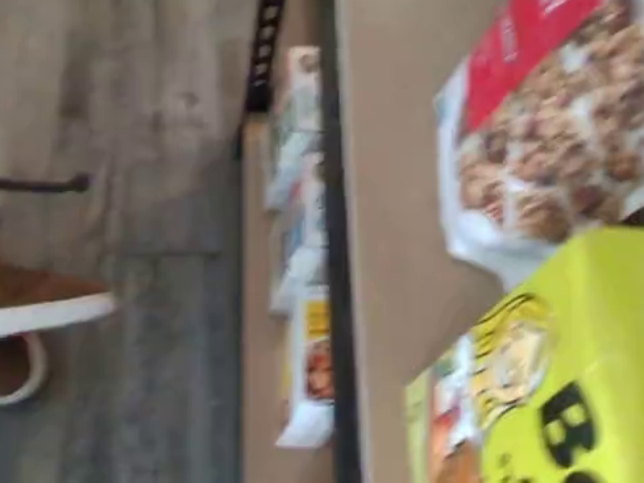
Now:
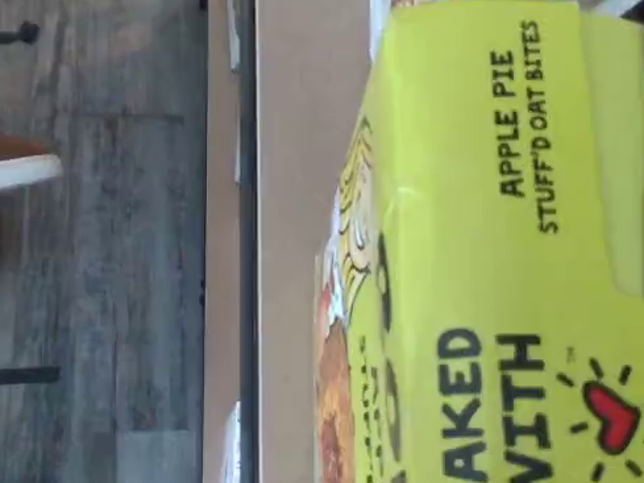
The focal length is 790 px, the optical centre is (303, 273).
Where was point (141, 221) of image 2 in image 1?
[181, 353]
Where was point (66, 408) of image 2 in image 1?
out of view
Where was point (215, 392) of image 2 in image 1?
out of view
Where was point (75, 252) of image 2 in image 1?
[119, 383]
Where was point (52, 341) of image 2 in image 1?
[95, 471]
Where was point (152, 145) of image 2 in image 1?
[191, 281]
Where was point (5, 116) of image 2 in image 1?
[57, 257]
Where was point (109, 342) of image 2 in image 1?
[151, 471]
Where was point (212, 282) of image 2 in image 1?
[251, 410]
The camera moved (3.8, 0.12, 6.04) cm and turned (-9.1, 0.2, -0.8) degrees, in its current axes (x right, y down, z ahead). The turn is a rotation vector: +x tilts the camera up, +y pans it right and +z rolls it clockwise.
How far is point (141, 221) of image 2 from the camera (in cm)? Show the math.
In image 1: (181, 353)
Lens distortion: small
Without the rotation = (181, 353) rotated by (9.1, -0.2, 0.8) degrees = (178, 225)
Parallax in x = 178 - 141 = 37 px
Pixels from centre = 178 - 303 = -125 px
Depth = (focal length · move right - pixels from centre · move ahead) / parallax = (790 · 3.8 - (-125) · 6.04) / 37 = (3002 - (-755)) / 37 = 3757 / 37 = 101.5 cm
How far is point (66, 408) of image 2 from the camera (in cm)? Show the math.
In image 1: out of view, so can't triangulate
Depth ≈ 95.3 cm
